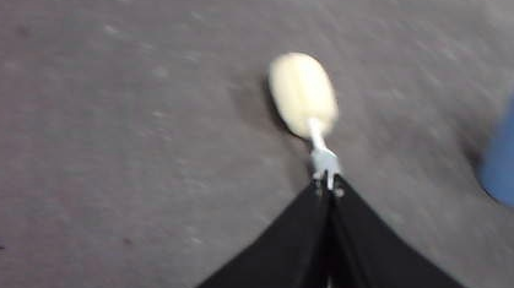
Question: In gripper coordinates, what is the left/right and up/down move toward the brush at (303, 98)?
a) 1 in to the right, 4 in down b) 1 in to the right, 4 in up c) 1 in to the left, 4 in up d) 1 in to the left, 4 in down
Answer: d) 1 in to the left, 4 in down

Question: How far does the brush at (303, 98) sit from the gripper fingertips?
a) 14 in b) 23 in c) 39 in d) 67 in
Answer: a) 14 in

